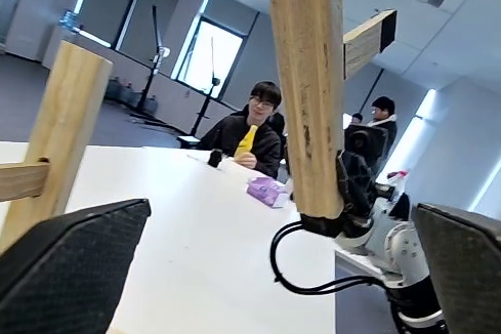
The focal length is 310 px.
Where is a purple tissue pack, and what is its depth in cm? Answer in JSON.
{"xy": [265, 189], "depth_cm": 102.4}
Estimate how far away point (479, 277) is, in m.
0.07
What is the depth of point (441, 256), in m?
0.08
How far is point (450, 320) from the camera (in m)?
0.08
